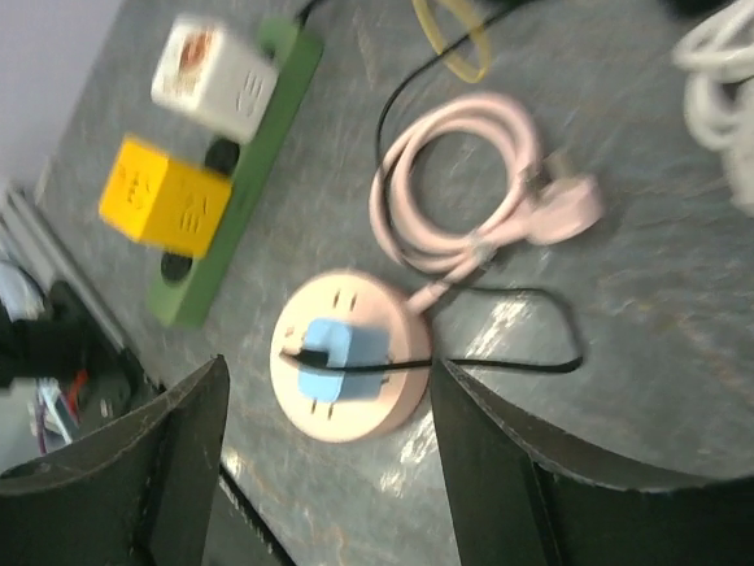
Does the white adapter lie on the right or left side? left
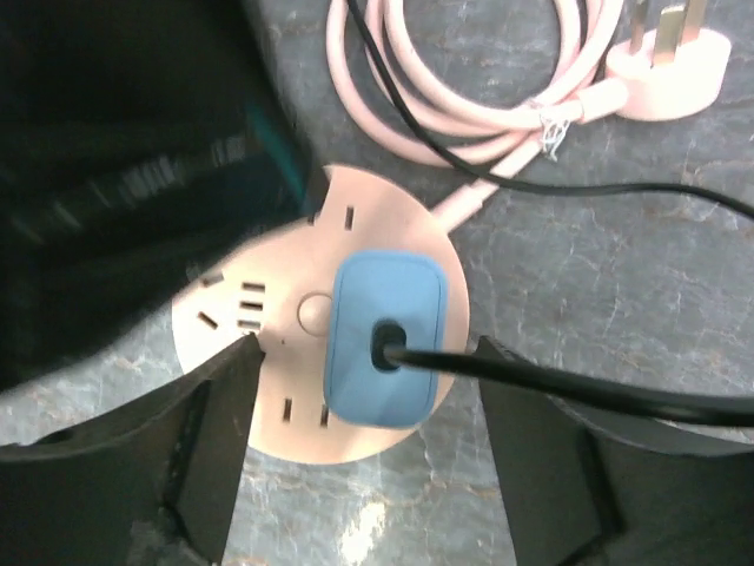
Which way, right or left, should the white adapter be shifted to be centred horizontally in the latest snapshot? left
